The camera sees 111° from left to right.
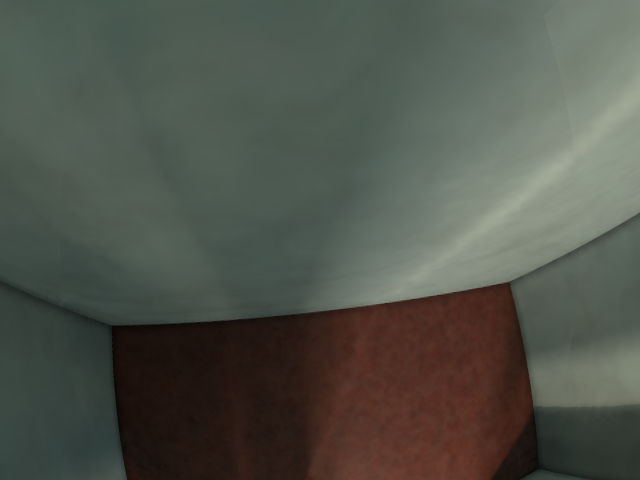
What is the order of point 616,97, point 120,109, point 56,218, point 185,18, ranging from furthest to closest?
point 56,218, point 616,97, point 120,109, point 185,18

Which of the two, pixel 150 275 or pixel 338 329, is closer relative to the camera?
pixel 150 275

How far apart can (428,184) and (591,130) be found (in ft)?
0.76

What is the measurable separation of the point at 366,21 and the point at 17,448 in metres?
0.93

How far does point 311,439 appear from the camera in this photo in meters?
1.01

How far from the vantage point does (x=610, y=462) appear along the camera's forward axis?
0.66 m

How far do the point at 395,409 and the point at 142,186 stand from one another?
3.728 feet

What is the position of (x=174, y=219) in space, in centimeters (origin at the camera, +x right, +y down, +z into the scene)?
(-18.0, -2.5, 38.2)

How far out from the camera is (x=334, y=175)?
346mm

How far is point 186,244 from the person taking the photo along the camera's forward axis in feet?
1.51

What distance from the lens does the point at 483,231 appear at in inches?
23.53

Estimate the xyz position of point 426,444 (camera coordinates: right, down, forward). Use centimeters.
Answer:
(40.5, 77.7, 104.6)

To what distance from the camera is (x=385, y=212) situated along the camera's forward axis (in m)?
0.45

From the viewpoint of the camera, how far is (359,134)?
286 mm

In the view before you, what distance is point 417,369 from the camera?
1157 mm

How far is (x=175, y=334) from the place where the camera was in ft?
3.56

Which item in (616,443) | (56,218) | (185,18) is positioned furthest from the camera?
(616,443)

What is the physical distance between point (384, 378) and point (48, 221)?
1131 millimetres

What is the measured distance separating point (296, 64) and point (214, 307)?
817 millimetres

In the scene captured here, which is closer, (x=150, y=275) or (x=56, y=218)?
(x=56, y=218)

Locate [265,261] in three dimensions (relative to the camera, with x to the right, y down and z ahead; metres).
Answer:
(-0.096, 0.038, 0.579)

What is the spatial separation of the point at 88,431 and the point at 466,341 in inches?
55.61

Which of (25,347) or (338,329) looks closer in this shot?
(25,347)
